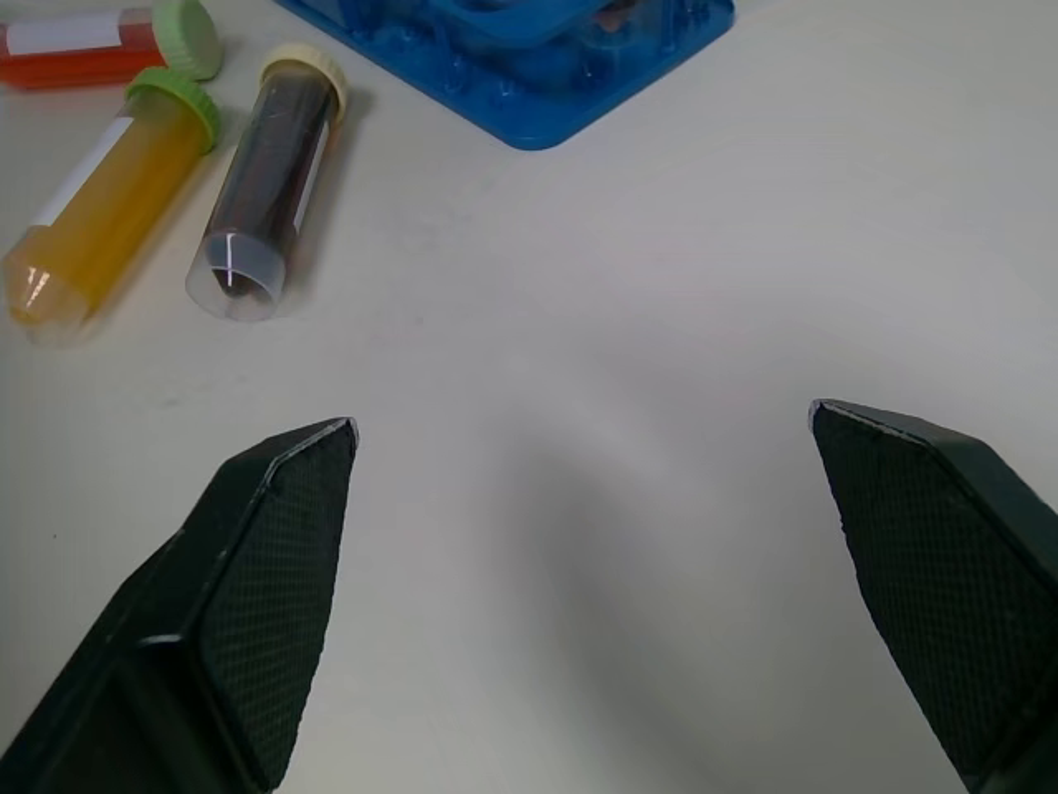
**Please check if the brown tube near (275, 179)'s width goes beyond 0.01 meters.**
yes

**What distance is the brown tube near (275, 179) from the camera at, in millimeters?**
225 millimeters

